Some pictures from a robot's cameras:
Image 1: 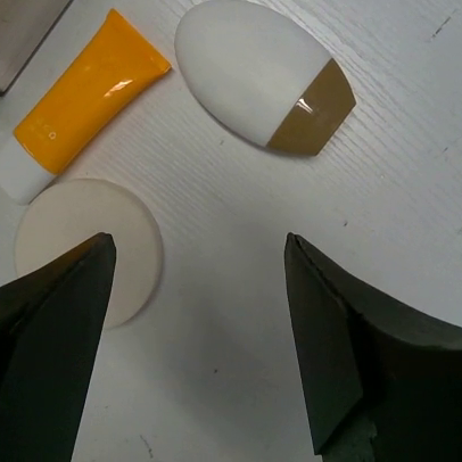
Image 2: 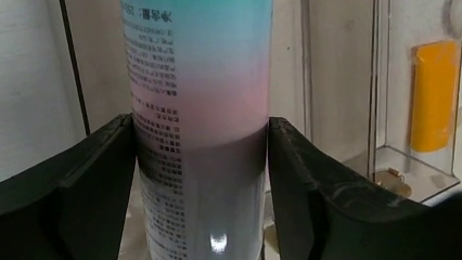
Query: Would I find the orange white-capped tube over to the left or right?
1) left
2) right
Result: 2) right
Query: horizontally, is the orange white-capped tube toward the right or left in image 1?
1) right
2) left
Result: 2) left
